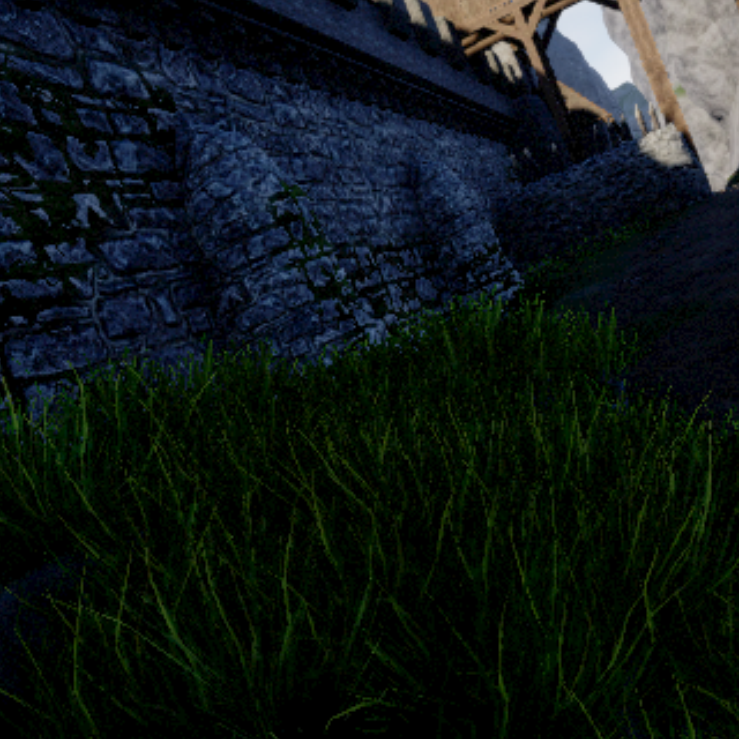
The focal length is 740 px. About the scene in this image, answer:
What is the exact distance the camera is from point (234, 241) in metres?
11.8

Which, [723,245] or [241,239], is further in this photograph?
[723,245]

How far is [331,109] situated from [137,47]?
6.43 meters

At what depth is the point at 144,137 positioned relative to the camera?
38.4 ft

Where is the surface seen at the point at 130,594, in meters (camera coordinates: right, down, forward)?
(-1.13, 1.08, 4.04)

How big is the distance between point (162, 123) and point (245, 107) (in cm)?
276

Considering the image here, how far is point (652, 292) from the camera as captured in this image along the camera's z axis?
14.2 meters

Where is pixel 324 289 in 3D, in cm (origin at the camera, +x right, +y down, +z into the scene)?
(-64, -134, 1202)

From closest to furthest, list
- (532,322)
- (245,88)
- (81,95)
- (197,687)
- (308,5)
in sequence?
(197,687), (532,322), (81,95), (245,88), (308,5)

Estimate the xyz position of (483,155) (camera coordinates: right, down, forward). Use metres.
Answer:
(4.80, -8.93, 29.54)

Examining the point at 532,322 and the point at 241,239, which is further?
the point at 241,239

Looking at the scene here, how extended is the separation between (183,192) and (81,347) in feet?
11.8

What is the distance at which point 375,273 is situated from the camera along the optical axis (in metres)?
17.1

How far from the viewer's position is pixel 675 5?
59704mm

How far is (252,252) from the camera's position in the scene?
11767 millimetres

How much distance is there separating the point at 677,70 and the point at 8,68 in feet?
217

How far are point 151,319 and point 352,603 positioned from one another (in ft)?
27.1

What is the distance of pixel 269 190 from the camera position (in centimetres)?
1205

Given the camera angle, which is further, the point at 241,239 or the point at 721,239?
the point at 721,239

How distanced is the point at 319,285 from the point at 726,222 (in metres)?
11.6

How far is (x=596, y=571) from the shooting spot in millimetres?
2923

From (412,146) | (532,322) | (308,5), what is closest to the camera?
(532,322)

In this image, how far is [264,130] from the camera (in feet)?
48.7
